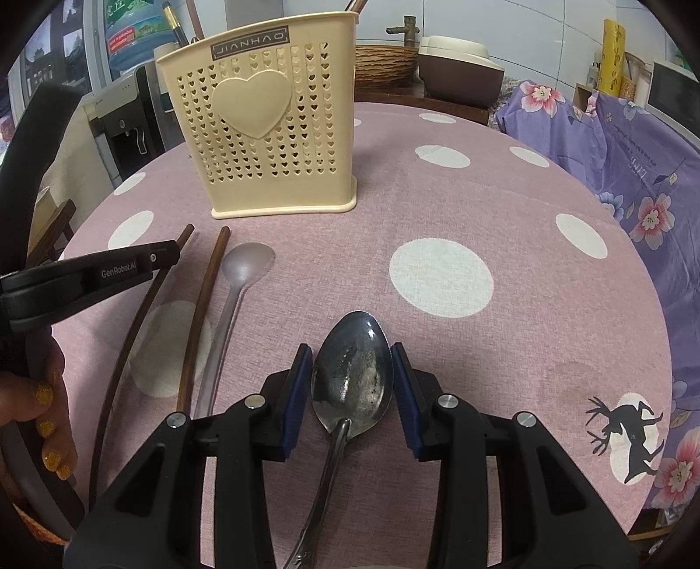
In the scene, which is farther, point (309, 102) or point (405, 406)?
point (309, 102)

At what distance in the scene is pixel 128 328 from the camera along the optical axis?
14.4 centimetres

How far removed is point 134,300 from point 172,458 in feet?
0.565

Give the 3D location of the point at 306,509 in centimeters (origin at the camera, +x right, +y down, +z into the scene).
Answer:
(-1.9, 9.8, 8.4)

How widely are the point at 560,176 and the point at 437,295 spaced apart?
334 millimetres

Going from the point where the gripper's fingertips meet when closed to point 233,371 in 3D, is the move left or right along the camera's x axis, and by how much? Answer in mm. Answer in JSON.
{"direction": "left", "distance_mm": 64}

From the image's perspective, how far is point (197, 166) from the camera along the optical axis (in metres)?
0.180

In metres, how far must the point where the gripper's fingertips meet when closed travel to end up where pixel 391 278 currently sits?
0.060

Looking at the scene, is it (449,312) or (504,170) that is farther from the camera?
(504,170)

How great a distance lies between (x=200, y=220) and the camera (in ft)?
0.726

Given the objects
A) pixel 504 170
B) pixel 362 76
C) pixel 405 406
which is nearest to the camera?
pixel 405 406

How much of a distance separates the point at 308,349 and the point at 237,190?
15.6 centimetres

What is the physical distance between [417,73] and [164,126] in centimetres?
84.3

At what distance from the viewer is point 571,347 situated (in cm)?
12.6

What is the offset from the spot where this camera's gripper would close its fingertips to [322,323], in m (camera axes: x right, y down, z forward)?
(-0.017, -0.014, 0.019)

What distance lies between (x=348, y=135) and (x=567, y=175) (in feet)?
1.213

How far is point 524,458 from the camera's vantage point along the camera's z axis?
1.83 inches

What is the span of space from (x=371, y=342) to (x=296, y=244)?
0.108m

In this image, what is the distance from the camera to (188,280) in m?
0.172

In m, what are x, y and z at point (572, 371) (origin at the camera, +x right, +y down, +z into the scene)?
(0.135, 0.054, 0.116)

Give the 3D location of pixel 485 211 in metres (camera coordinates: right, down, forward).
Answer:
(0.122, -0.065, 0.217)

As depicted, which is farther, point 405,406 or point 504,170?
point 504,170

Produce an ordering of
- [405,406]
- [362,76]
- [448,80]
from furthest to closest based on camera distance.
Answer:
[362,76], [448,80], [405,406]

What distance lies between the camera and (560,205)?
231 millimetres

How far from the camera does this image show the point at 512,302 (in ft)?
0.498

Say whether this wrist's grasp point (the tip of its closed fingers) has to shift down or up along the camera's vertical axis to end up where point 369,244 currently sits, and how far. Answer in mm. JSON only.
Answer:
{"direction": "up", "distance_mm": 63}

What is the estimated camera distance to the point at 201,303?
0.501ft
